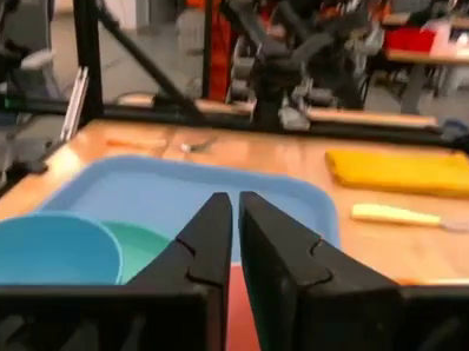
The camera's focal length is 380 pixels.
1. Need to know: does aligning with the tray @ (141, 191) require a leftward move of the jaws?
yes
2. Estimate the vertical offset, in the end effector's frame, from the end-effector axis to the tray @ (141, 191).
199 millimetres down
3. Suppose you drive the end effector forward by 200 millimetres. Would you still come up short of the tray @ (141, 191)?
yes
